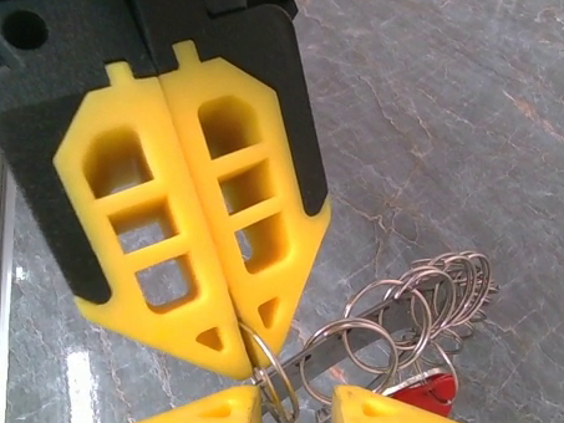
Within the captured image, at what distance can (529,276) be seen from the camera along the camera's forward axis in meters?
0.29

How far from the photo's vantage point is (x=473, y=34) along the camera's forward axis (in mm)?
438

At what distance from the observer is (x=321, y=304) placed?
0.29 meters

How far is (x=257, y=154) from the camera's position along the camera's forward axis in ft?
0.31

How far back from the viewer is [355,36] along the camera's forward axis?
0.45 m

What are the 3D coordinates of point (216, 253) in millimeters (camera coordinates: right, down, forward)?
(-12, 8, 93)

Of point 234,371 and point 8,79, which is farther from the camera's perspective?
point 234,371

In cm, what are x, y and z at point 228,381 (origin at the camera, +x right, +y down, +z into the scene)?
(-3.0, 9.4, 26.7)

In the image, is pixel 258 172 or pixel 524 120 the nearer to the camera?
pixel 258 172

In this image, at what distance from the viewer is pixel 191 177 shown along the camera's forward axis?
8.9 cm

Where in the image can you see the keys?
(431,390)

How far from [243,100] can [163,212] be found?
0.03m

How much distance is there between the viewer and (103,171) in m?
0.09

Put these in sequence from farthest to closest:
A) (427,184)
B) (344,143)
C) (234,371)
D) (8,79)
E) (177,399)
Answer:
(344,143) > (427,184) > (177,399) > (234,371) > (8,79)

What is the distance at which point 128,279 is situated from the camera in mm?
87

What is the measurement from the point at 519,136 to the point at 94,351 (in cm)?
33.0

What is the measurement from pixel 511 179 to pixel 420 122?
0.266 feet

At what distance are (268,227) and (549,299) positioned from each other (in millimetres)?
248
